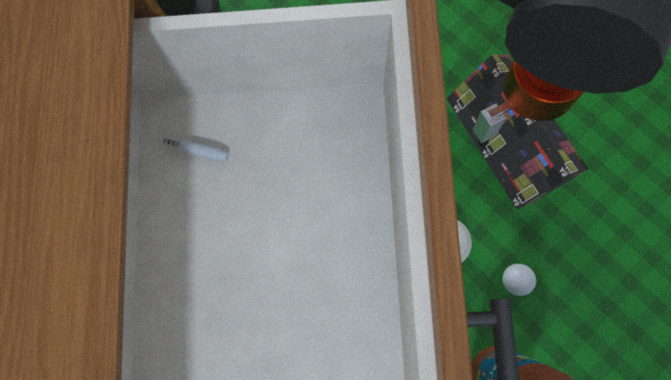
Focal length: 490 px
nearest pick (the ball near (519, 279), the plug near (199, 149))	The plug.
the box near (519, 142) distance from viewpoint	61 centimetres.
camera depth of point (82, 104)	23 centimetres.
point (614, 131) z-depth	72 centimetres.
